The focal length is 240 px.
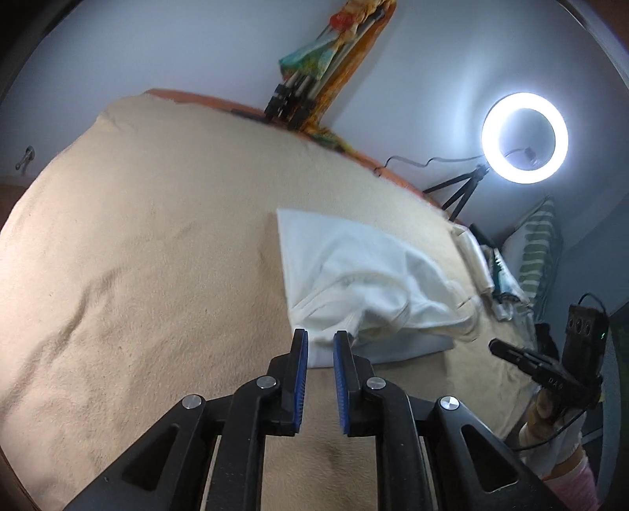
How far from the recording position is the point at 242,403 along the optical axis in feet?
0.209

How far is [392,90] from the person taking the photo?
376 millimetres

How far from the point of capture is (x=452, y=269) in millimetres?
419

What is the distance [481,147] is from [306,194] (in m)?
0.555

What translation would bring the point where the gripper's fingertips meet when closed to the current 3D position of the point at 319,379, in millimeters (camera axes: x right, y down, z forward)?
(2, 47, 39)

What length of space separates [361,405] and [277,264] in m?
0.157

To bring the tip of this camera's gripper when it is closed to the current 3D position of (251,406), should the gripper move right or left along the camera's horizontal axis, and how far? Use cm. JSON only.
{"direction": "left", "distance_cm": 2.0}

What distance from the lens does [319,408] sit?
15.6cm

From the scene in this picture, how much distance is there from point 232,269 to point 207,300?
0.115 feet

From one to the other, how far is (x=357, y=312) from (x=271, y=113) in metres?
0.385

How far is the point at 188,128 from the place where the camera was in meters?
0.246

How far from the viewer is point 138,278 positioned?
13.7 cm

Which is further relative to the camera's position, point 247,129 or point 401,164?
point 401,164

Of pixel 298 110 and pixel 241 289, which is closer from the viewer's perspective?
pixel 241 289

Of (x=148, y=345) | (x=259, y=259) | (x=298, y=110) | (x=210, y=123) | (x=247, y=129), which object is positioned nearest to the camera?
(x=148, y=345)

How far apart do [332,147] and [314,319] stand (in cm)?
37.8

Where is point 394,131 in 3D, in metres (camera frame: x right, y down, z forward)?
(0.175, -0.319, 0.462)

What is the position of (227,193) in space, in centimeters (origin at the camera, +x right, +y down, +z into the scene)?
(-9.0, -7.8, 22.2)

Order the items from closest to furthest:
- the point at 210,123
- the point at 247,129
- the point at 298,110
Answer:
the point at 210,123, the point at 247,129, the point at 298,110

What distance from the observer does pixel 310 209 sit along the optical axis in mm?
272

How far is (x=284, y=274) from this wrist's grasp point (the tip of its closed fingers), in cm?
8.3

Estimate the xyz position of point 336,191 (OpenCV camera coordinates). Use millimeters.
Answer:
(27, -114, 330)

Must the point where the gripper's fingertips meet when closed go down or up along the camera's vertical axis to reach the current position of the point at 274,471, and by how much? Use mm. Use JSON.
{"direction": "down", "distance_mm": 95}

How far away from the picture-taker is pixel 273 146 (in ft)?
1.030

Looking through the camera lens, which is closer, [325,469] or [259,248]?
[325,469]

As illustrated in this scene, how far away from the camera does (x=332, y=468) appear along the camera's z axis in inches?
5.19

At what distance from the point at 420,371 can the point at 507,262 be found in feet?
2.862
